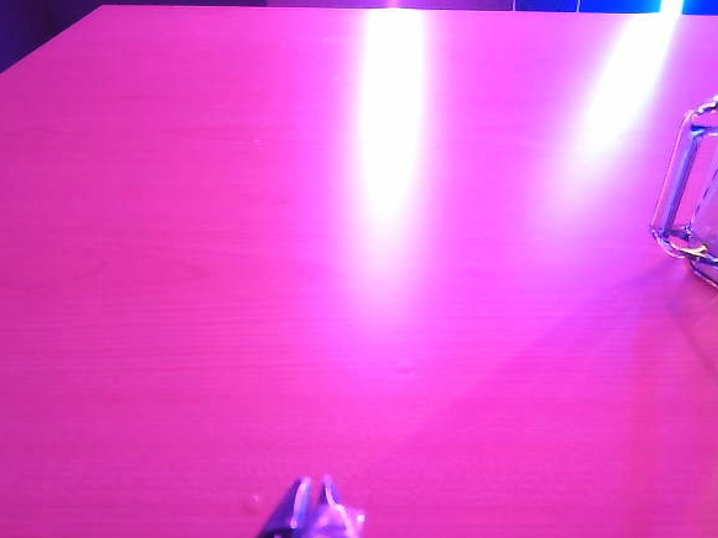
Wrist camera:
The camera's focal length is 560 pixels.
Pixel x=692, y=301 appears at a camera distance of 12 inches.
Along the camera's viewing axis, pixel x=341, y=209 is 15 inches out.
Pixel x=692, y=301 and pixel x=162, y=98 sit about 19 inches from each other.
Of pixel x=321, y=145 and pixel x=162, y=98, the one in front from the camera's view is pixel x=321, y=145.
